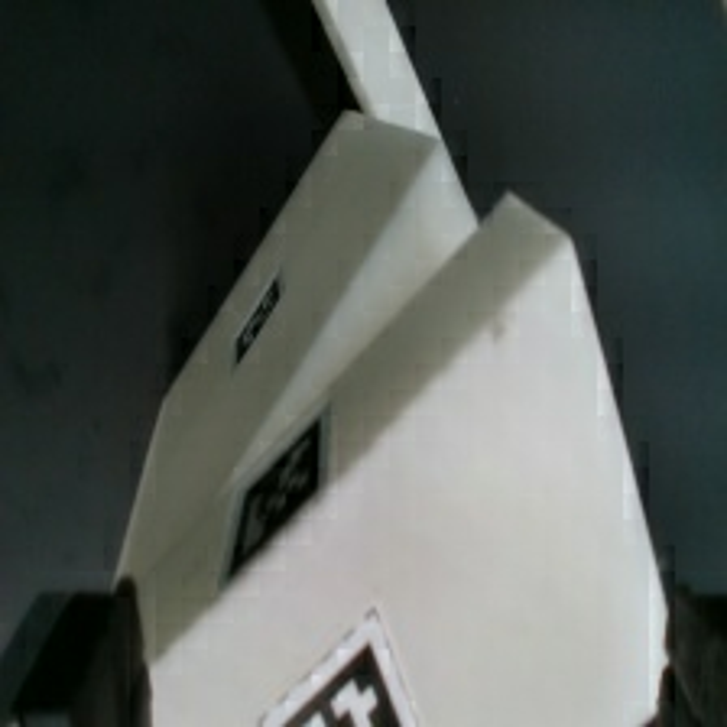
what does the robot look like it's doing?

probably approaching or grasping a white box

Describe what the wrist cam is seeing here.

Pale box-like objects with black-and-white square markers sit against a dark background, with dark gripper parts at the lower left and right edges.

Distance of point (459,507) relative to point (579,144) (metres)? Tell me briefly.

I get 0.23 m.

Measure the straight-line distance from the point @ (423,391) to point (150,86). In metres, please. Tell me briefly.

About 0.19 m, straight-line.

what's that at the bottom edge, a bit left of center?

a black-and-white fiducial-style marker

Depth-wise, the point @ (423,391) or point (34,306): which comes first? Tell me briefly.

Looks like the point @ (423,391).

